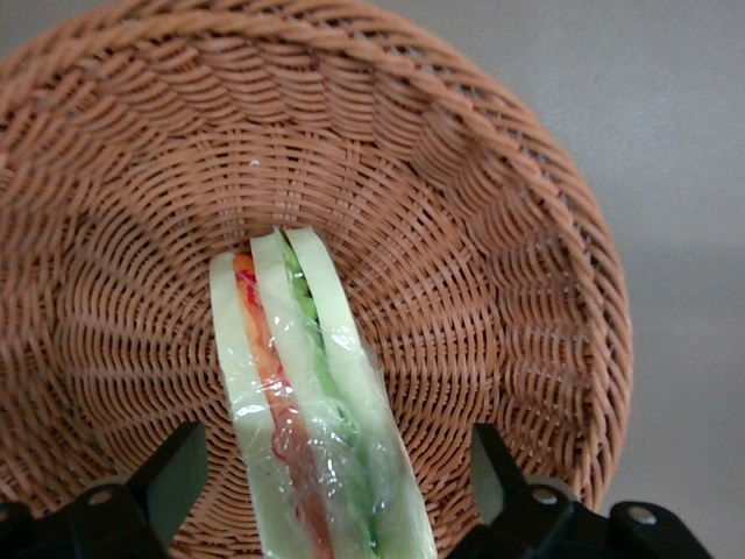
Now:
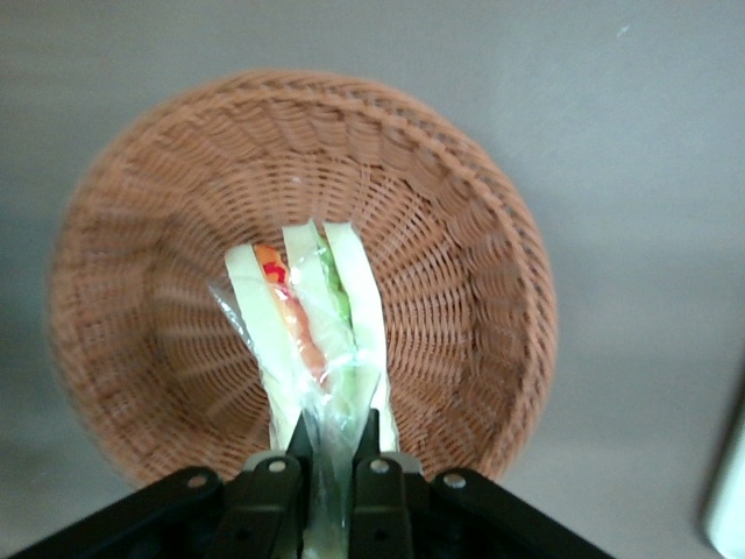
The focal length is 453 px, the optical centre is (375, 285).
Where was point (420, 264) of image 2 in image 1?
[430, 281]
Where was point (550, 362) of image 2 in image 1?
[621, 423]
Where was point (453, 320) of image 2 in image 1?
[475, 357]
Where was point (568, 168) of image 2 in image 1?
[631, 148]
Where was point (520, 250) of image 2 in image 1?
[583, 261]
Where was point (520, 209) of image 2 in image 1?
[583, 198]
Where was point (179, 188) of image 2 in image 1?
[91, 174]
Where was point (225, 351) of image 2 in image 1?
[159, 400]
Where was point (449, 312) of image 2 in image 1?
[470, 346]
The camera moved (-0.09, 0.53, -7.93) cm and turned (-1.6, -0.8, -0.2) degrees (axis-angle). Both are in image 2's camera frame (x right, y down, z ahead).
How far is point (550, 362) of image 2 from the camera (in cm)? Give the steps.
In image 1: (621, 423)
Lens distortion: small
With the camera's turn undone = (621, 423) rotated by (1.6, 0.8, 0.2) degrees = (627, 411)
Parallax in x = 627 − 550 = 77 px
Pixels from centre = 627 − 375 = 252 px
Depth = (focal length × move right − pixels from centre × move ahead) ÷ parallax = (453 × (-0.09) − 252 × (-7.93)) ÷ 77 = (-40.77 − (-1998.36)) ÷ 77 = 1957.59 ÷ 77 = 25.4 cm
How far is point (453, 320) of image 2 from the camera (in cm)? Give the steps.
In image 1: (475, 357)
Lens distortion: small
With the camera's turn undone = (475, 357) rotated by (1.6, 0.8, 0.2) degrees = (481, 345)
Parallax in x = 481 − 453 = 28 px
Pixels from centre = 481 − 375 = 106 px
Depth = (focal length × move right − pixels from centre × move ahead) ÷ parallax = (453 × (-0.09) − 106 × (-7.93)) ÷ 28 = (-40.77 − (-840.58)) ÷ 28 = 799.81 ÷ 28 = 28.6 cm
